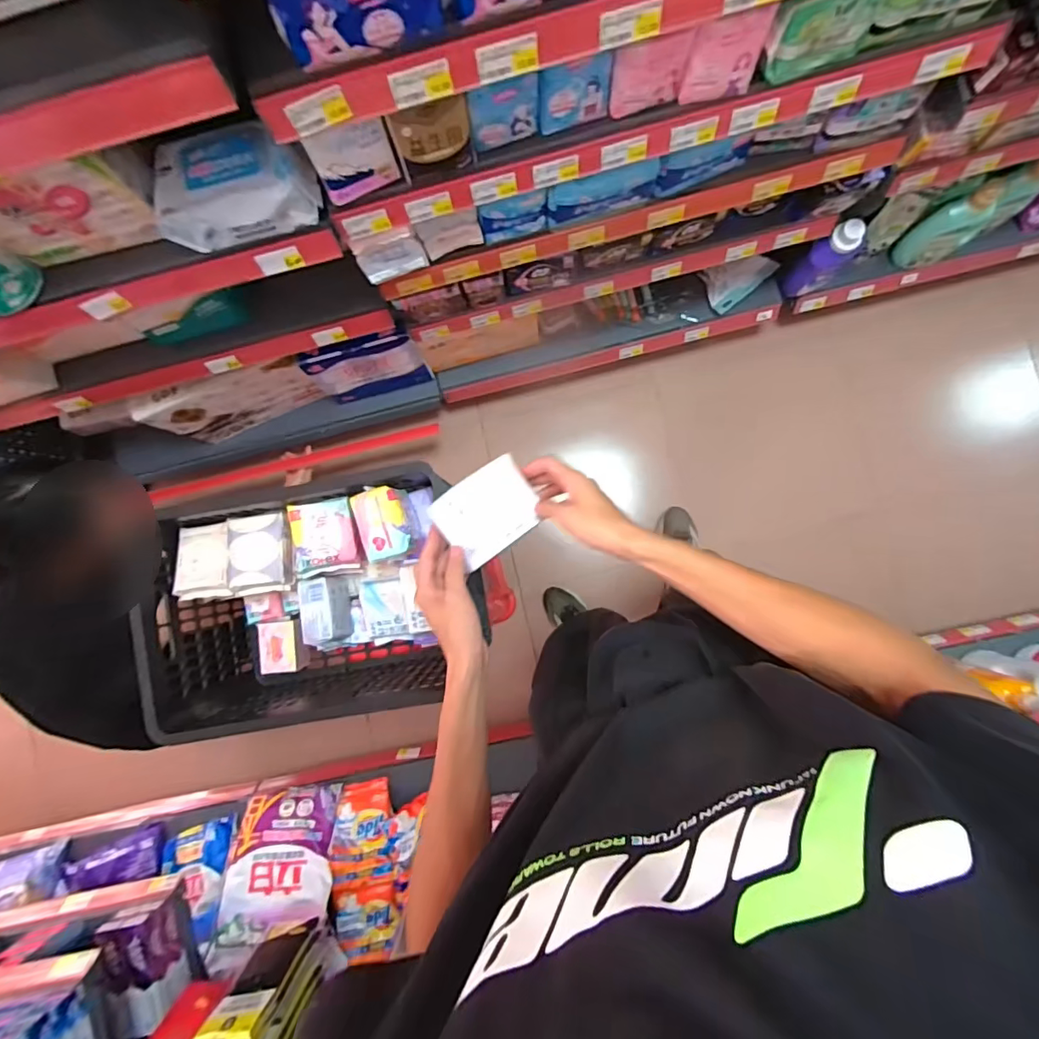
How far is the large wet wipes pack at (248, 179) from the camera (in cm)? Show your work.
Edge pixels: (154, 212), (315, 172)
Real size ≈ 21.0 cm
Size in pixels = √((315 - 154)² + (212 - 172)²) = 166 px
Focal length ≈ 510 px
Depth = focal length × real size / size in pixels = 510 × 21.0 / 166 = 64.5 cm
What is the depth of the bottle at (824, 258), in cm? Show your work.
Edge pixels: (784, 296), (866, 224)
Real size ≈ 24.5 cm
Size in pixels = √((866 - 784)² + (296 - 224)²) = 109 px
Depth = focal length × real size / size in pixels = 510 × 24.5 / 109 = 114.6 cm
